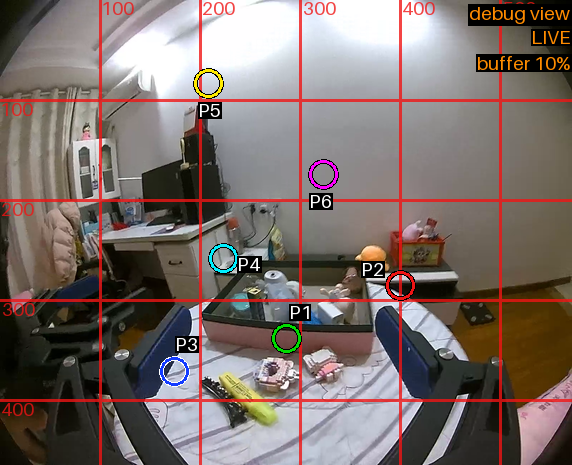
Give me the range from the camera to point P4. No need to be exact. 145cm
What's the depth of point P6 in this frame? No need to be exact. 134cm
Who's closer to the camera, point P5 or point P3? point P3
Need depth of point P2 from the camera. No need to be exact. 104cm
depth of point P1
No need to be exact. 31cm
